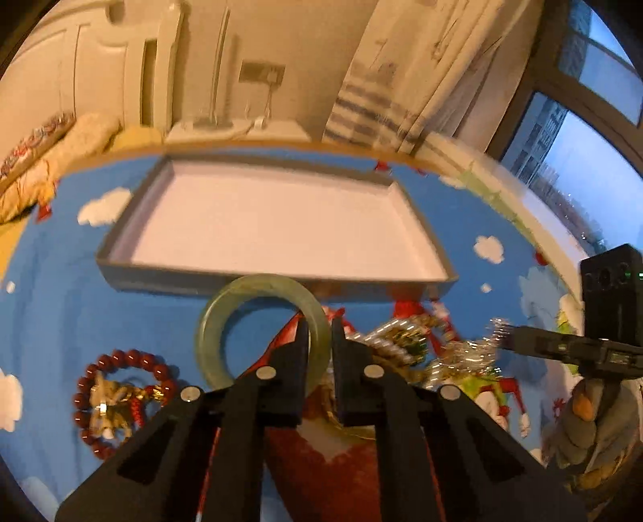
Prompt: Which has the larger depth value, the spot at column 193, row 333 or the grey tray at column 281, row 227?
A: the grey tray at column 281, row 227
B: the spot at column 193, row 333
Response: A

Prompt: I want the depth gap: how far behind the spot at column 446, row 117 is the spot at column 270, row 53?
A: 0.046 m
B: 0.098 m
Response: B

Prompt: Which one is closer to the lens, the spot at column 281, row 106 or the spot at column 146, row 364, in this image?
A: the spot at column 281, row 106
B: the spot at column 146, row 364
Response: B

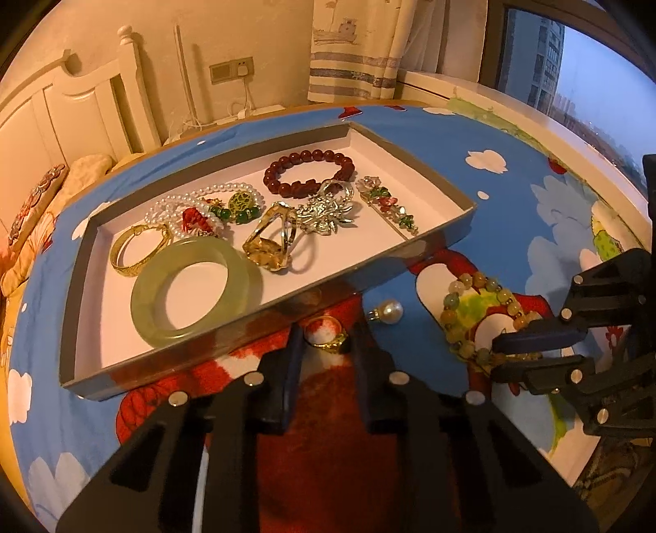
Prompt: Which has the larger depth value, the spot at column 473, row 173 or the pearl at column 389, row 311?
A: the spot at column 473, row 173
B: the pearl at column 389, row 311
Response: A

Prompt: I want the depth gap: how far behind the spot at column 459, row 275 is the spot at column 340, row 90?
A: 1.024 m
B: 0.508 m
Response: B

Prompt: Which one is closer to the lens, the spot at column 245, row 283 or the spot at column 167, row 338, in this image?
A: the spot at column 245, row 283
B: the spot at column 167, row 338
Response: B

